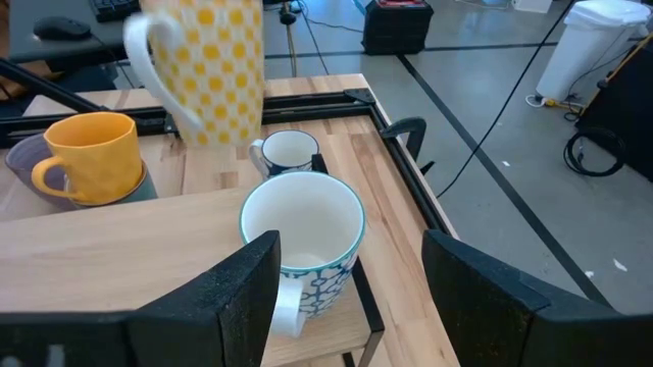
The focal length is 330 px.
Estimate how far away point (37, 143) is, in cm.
47.2
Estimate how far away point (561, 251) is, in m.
1.432
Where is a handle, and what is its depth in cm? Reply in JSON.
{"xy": [144, 23], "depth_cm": 18.7}
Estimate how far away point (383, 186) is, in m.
0.612
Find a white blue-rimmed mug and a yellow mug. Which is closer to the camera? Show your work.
White blue-rimmed mug: at (304, 204), depth ≈ 24.8 cm
Yellow mug: at (89, 156), depth ≈ 36.3 cm
Depths: 24.8 < 36.3
Answer: white blue-rimmed mug
